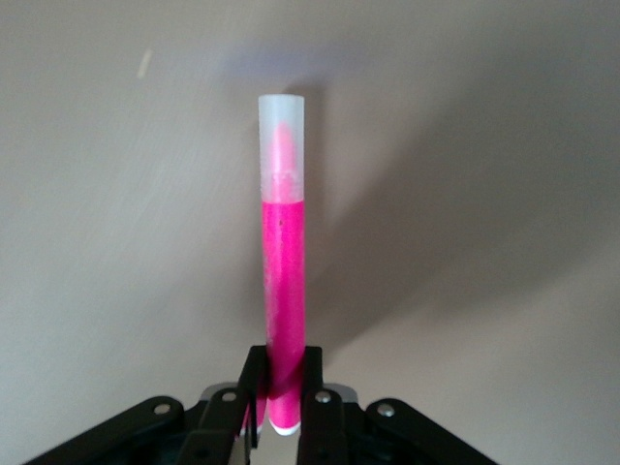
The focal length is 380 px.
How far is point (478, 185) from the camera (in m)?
0.15
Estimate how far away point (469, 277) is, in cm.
16.6
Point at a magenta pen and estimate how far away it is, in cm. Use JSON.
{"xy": [281, 111], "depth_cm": 12.3}
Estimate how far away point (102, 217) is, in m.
0.16
